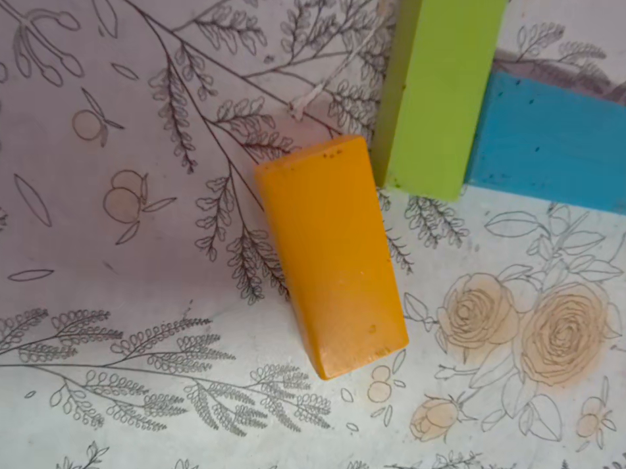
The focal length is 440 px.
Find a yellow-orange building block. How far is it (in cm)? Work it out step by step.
Position in the image: (318, 191)
Edges: (284, 273), (387, 242)
Size in the image = √((387 - 284)² + (273 - 242)²) = 108 px
True size ≈ 3.0 cm
Depth = focal length × true size / size in the image = 440 × 3.0 / 108 = 12.2 cm
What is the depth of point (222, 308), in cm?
12.9
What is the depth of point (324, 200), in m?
0.115
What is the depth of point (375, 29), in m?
0.122
